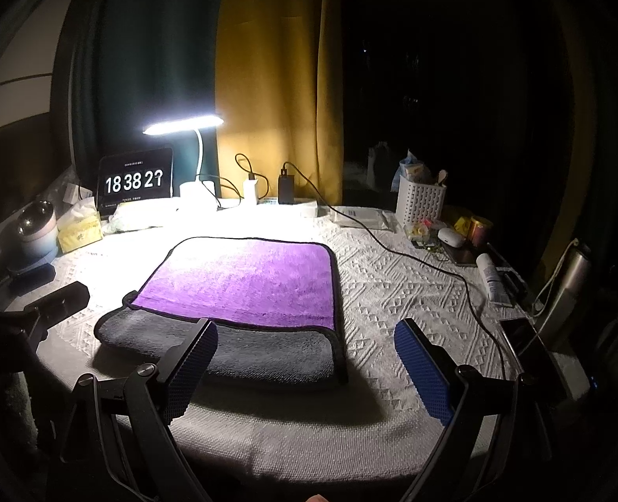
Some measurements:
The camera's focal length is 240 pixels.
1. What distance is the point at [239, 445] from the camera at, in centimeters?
About 15.0 cm.
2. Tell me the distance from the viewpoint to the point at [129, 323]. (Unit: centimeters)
Maybe 22.9 cm.
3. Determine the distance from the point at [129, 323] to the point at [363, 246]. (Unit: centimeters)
approx 41.6 cm
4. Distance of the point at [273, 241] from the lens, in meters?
I'd estimate 0.459 m.
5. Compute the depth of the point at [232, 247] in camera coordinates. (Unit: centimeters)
Maybe 43.2 cm.
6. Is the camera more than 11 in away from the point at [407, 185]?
Yes.
